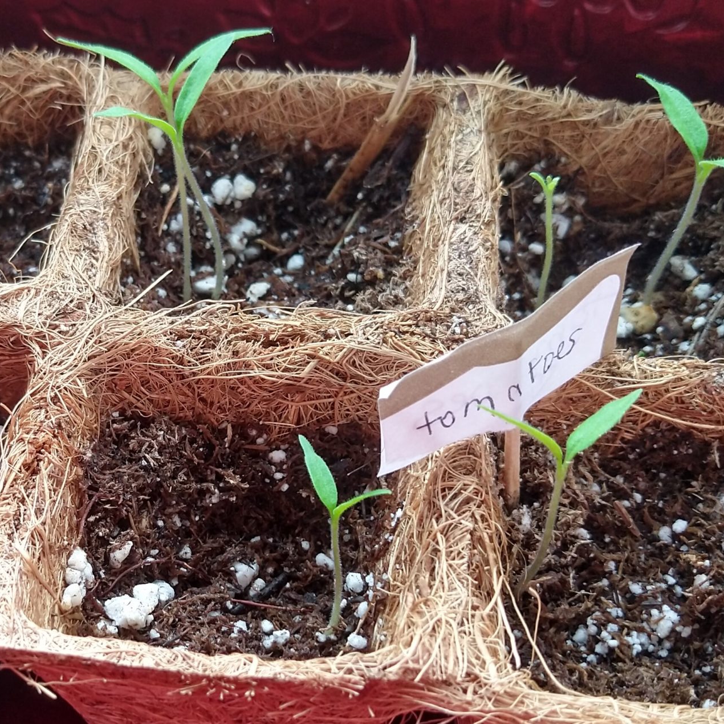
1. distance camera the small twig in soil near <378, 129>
0.216 meters.
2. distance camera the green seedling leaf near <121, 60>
0.182 meters.
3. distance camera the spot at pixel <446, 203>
0.200 meters.
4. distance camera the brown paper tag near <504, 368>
0.152 meters.
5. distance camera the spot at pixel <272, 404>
0.189 meters.
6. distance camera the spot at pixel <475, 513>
0.168 meters.
